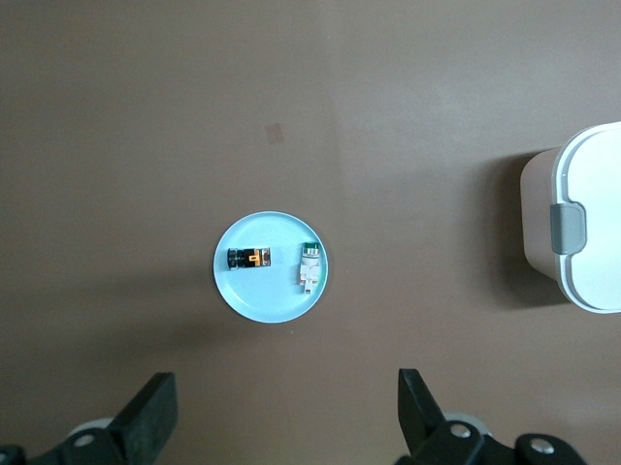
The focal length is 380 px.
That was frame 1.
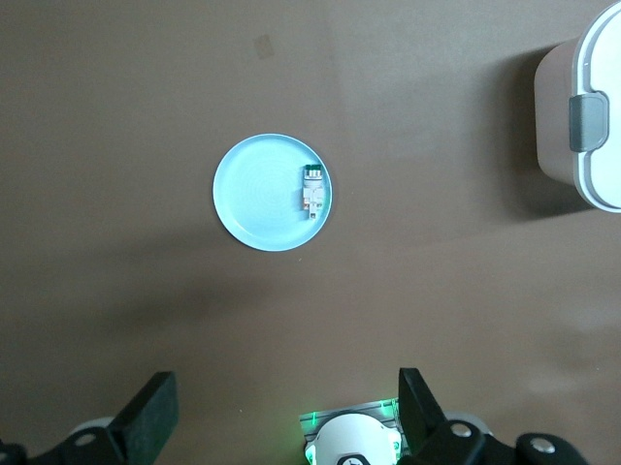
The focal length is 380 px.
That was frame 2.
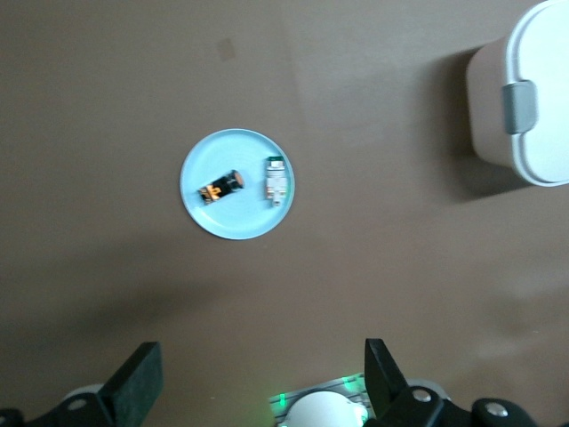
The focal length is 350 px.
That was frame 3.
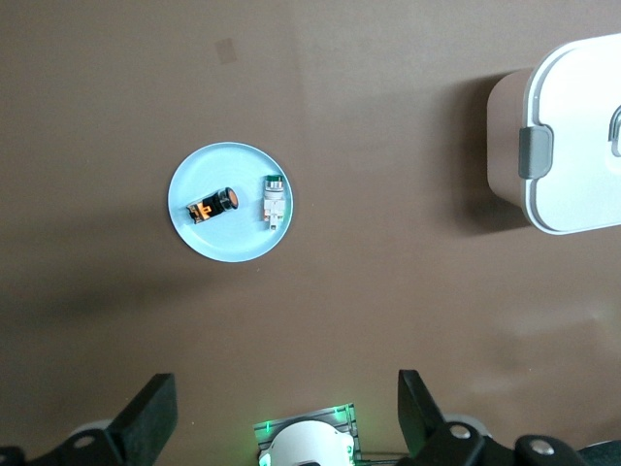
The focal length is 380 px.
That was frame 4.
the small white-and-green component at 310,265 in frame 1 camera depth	0.592 metres
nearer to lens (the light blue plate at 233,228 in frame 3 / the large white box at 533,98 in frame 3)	the large white box
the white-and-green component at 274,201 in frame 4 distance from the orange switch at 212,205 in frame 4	0.090 metres
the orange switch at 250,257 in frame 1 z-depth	0.599 metres
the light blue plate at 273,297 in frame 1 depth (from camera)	0.628 metres
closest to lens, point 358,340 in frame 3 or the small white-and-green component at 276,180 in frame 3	the small white-and-green component at 276,180 in frame 3
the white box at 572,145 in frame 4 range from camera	0.466 metres
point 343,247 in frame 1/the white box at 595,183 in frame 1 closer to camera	the white box at 595,183 in frame 1
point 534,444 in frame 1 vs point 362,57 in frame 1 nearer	point 534,444 in frame 1
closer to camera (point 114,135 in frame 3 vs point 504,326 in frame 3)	point 114,135 in frame 3
